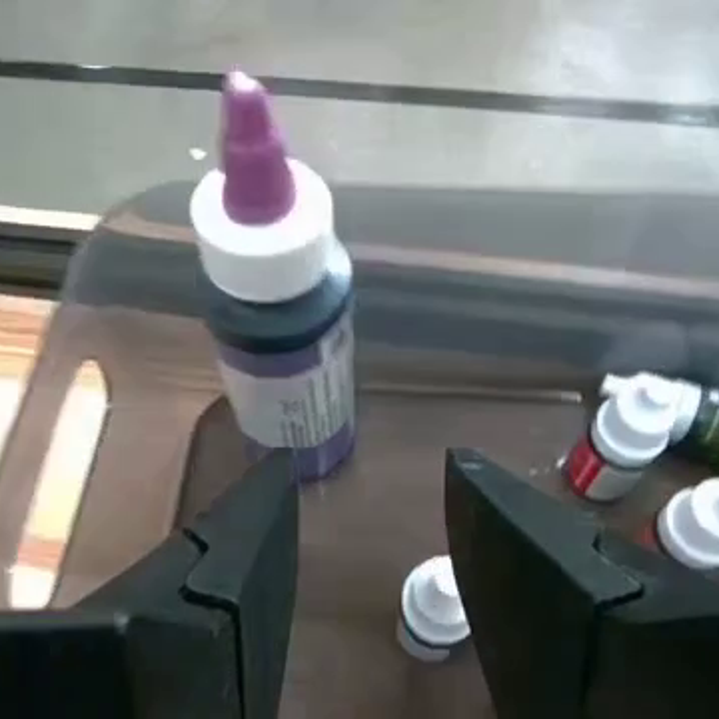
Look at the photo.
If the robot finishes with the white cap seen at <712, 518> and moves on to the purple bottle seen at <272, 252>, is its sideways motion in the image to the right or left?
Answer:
Left
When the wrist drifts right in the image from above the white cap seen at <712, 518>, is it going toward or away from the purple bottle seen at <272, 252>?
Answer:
Away from
